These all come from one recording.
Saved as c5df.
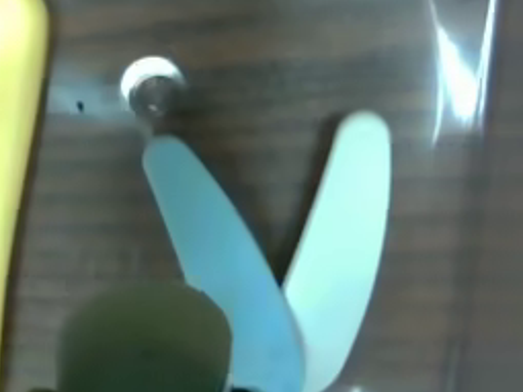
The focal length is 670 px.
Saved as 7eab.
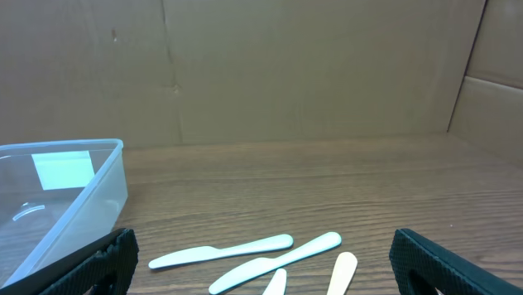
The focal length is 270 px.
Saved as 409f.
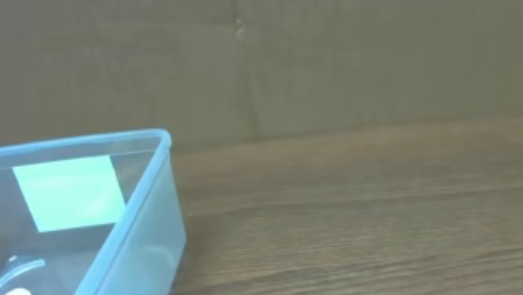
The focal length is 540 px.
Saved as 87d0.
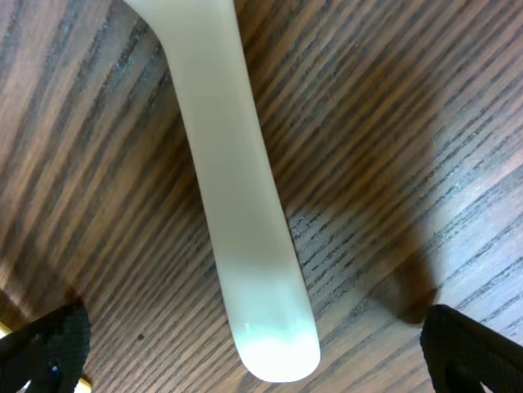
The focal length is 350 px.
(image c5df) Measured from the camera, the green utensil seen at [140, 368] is eight centimetres away.
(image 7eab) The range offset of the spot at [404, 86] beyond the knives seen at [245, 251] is twenty-eight centimetres.
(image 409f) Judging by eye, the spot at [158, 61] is sixty-two centimetres from the camera.
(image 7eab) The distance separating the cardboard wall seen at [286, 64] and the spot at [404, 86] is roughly twenty-eight centimetres.
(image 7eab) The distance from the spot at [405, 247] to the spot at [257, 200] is thirty-five centimetres.
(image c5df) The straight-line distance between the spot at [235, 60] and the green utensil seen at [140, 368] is ten centimetres.
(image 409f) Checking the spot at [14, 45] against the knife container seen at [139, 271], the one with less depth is the knife container seen at [139, 271].
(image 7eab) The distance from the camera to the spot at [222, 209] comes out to forty-one centimetres.
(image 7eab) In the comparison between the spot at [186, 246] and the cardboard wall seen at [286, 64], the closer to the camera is the spot at [186, 246].
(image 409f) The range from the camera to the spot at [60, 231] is forty-nine centimetres.
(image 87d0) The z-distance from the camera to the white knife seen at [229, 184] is seven centimetres.
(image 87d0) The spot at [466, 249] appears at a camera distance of nine centimetres.
